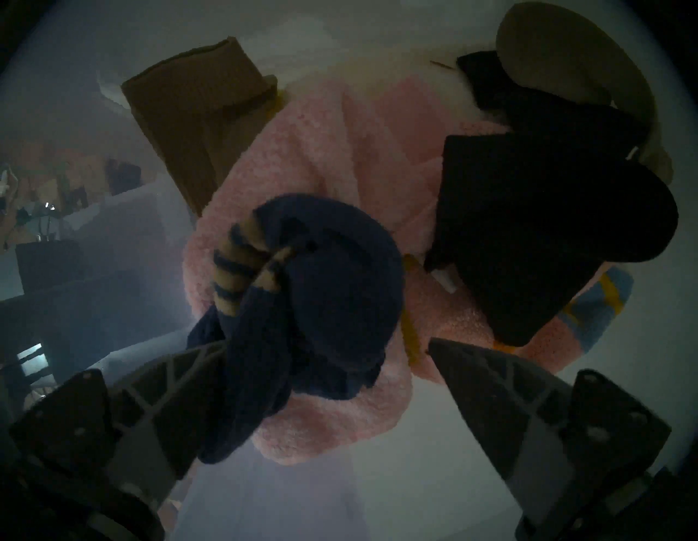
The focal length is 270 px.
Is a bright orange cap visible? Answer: no
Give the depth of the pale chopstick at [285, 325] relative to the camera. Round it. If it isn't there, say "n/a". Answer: n/a
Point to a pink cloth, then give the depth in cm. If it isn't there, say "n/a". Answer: [321, 151], 12 cm
